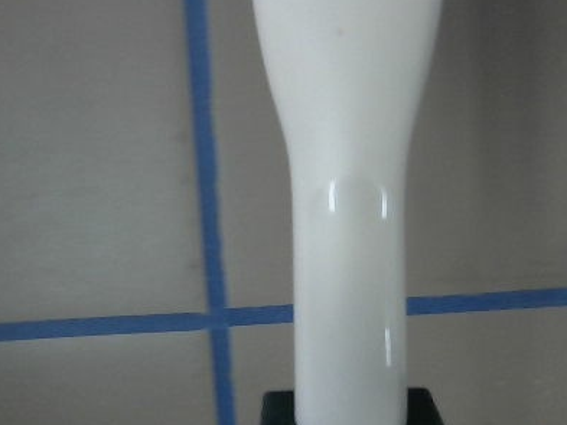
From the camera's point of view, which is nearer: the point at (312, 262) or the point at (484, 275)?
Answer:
point at (312, 262)
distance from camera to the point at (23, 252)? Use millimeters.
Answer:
320
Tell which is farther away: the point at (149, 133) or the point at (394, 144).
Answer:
point at (149, 133)
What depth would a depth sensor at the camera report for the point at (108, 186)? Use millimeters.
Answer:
309
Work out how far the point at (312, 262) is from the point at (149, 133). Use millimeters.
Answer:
189
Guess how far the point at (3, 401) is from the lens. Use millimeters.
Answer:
346
